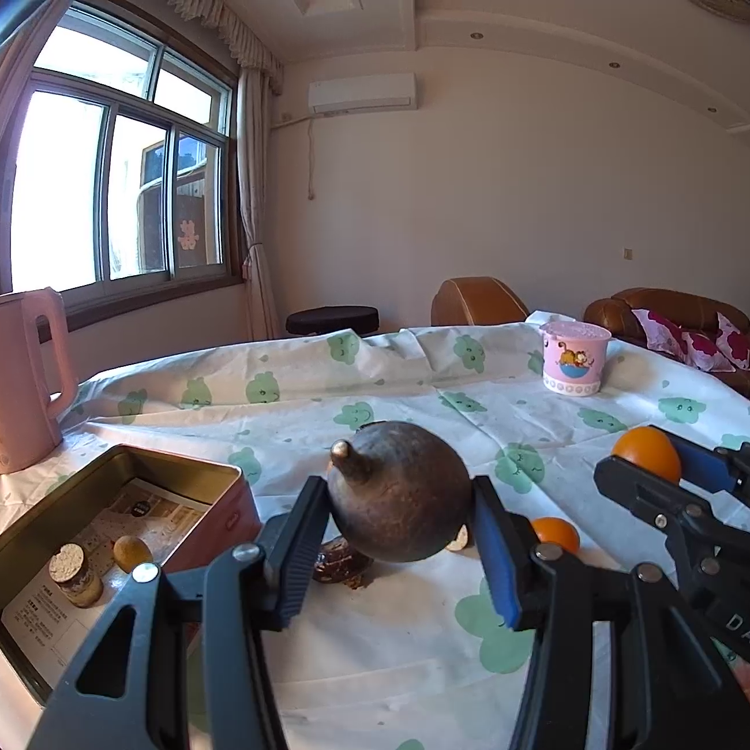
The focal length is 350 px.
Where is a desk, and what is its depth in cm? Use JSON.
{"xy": [351, 647], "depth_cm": 13.9}
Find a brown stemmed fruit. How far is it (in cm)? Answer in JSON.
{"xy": [400, 491], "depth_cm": 9.7}
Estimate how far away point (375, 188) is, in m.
2.23
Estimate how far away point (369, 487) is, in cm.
9.8
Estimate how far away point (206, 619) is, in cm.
5.1
